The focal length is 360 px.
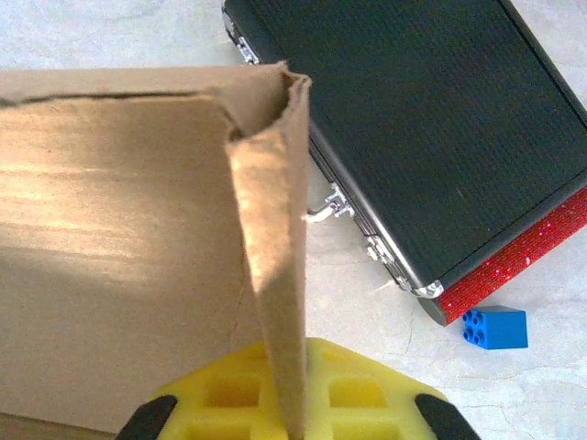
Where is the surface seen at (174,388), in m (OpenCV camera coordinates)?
(-0.022, 0.031, 0.067)

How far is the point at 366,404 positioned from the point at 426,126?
25.2 centimetres

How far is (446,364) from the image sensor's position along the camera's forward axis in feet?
1.095

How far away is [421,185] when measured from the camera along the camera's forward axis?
276 millimetres

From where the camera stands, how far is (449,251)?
0.275 m

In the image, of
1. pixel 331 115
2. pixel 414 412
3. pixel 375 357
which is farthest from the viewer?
pixel 375 357

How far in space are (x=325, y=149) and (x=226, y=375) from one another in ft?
0.748

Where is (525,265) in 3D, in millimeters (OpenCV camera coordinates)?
(203, 38, 307)

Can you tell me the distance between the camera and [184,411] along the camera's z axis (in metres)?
0.061

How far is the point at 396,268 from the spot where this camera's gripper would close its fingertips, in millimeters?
214

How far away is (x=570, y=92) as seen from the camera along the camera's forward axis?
29.4 cm

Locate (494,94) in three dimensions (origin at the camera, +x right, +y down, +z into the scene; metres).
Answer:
(0.165, -0.102, 0.287)

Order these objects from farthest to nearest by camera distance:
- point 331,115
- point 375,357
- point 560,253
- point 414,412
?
point 560,253
point 375,357
point 331,115
point 414,412

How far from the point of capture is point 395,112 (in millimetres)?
278

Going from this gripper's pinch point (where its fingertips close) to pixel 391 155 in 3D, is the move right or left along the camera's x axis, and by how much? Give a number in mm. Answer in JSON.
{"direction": "right", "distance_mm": 77}

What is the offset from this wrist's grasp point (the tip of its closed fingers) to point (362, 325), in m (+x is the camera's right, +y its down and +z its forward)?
(0.066, 0.061, 0.237)

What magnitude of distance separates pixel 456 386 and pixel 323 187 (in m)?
0.223

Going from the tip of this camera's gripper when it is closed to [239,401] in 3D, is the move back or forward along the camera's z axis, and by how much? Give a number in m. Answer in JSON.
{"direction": "back", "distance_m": 0.020}

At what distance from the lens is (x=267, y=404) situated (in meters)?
0.062

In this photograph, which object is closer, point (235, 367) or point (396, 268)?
point (235, 367)

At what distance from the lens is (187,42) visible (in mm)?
336

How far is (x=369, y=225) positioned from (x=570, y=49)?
30.2cm

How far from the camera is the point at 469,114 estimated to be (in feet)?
0.931

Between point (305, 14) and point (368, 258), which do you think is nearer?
point (305, 14)

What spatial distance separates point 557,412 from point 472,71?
0.325m

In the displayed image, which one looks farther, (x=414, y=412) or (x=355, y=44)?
(x=355, y=44)

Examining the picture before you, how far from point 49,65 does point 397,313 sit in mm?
390
